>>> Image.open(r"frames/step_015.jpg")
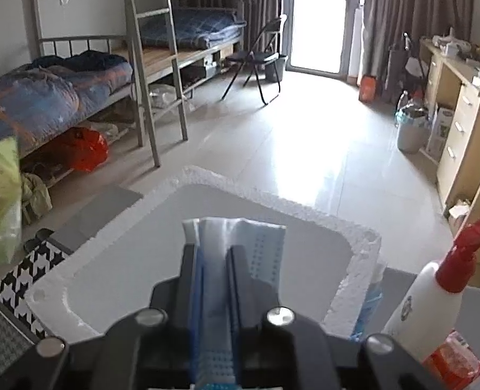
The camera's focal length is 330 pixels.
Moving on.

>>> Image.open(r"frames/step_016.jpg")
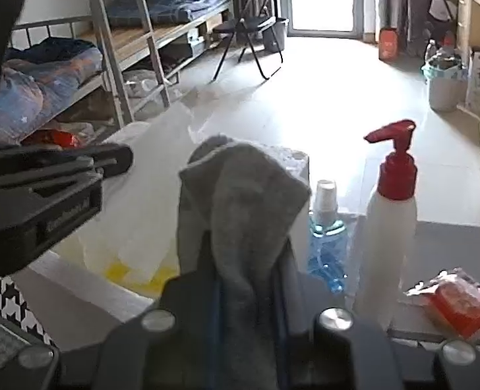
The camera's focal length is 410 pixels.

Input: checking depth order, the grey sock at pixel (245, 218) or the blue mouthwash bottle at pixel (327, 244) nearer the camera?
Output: grey sock
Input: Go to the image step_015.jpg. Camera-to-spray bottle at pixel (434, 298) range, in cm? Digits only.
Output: 20.3
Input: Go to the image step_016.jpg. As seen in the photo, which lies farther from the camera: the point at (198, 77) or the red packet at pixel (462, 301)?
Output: point at (198, 77)
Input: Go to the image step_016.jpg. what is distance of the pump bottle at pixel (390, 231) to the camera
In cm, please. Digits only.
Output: 26.5
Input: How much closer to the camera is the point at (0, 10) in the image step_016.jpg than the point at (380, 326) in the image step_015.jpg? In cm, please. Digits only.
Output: 21.3
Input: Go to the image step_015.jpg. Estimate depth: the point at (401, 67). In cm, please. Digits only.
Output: 257.7
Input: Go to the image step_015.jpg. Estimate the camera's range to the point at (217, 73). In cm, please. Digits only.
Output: 313.9
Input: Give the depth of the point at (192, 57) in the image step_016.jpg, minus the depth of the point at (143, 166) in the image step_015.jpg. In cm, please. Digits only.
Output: 112.4
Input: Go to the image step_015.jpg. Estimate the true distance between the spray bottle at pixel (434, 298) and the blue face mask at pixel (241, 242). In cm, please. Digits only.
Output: 17.2
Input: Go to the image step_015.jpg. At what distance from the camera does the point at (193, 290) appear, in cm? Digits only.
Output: 9.4
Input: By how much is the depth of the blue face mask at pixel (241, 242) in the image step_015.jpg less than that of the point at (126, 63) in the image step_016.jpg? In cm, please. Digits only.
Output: 196.6
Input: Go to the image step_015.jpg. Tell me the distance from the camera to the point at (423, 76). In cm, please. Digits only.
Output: 237.6
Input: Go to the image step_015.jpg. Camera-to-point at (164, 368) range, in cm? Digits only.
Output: 6.7
